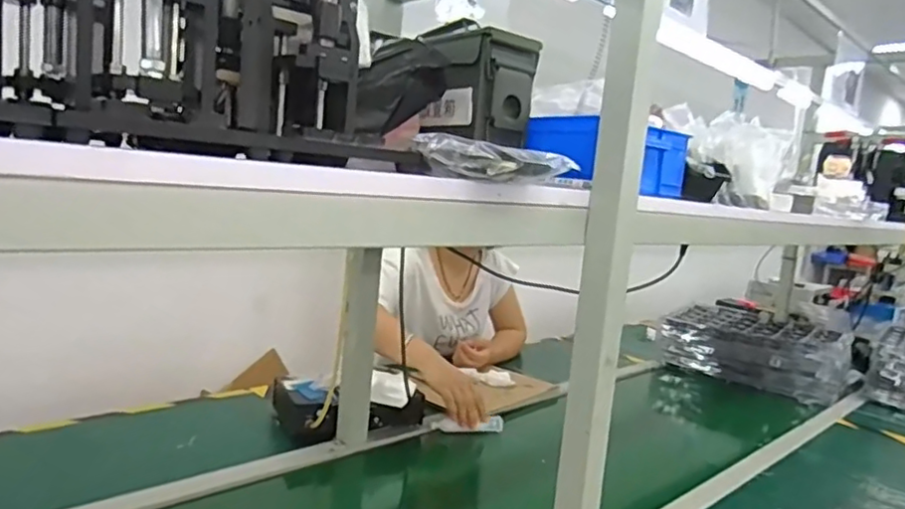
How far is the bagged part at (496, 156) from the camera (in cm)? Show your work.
Opposite edges: (412, 139), (579, 170)
Real span ~ 15.2 cm
Span in the image = sqrt((579 - 412)**2 + (170 - 139)**2) = 170 px
Focal length ~ 620 px
Distance from the camera = focal length * real span / span in the image = 620 * 15.2 / 170 = 55.4 cm
